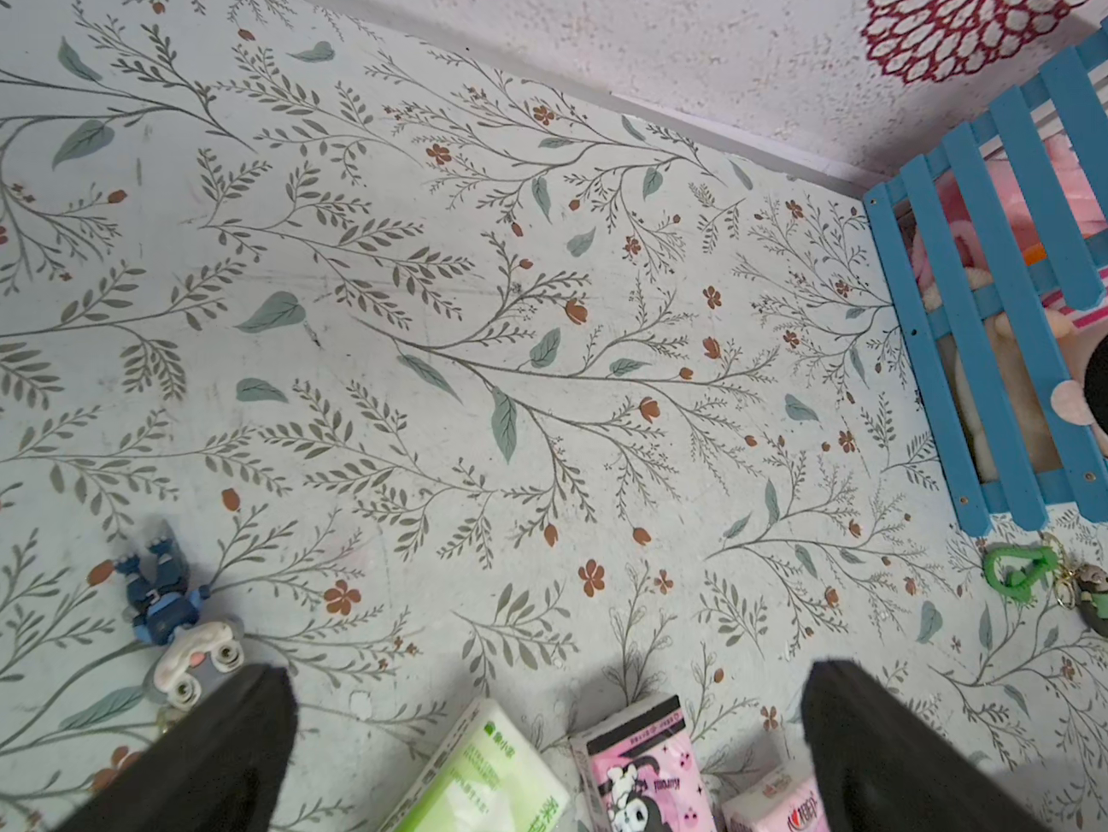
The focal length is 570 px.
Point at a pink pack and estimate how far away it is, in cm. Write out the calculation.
Pixel: (635, 754)
Opposite edges: (592, 816), (703, 784)
Span in pixels = sqrt((703 - 592)^2 + (816 - 784)^2) = 116 px
Physical span ≈ 5.6 cm
Distance = focal length * physical span / span in pixels = 570 * 5.6 / 116 = 27.5 cm
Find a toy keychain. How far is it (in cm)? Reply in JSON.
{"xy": [1085, 591], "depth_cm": 47.6}
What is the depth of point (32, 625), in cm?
21.9
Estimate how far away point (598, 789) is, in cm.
26.1
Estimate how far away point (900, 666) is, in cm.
38.2
